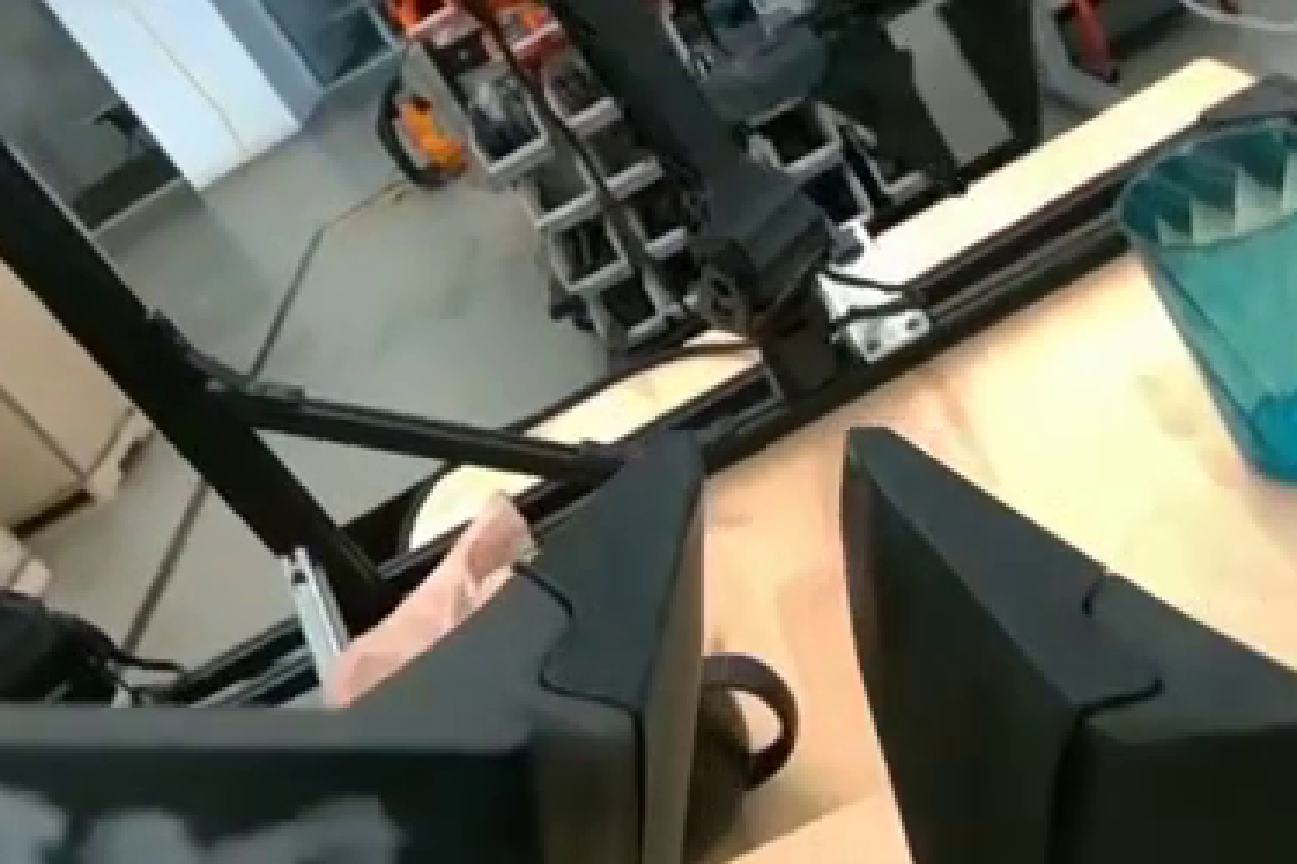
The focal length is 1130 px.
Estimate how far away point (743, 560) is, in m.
0.692
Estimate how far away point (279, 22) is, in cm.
523.5
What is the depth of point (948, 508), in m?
0.086
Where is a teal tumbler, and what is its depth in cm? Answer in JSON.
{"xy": [1274, 237], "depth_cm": 46.2}
